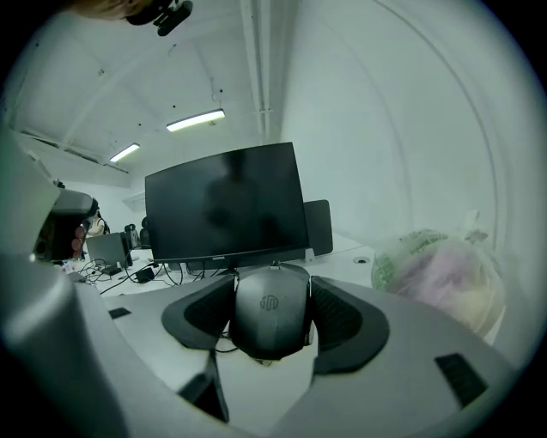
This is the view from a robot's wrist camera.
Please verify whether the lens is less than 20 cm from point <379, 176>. no
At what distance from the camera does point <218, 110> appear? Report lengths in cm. about 174.4 cm
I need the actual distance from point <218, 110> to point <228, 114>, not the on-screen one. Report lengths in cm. about 74.4 cm
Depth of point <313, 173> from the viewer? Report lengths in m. about 1.247 m
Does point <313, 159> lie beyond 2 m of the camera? no
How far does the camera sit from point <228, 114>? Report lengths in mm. about 2336 mm
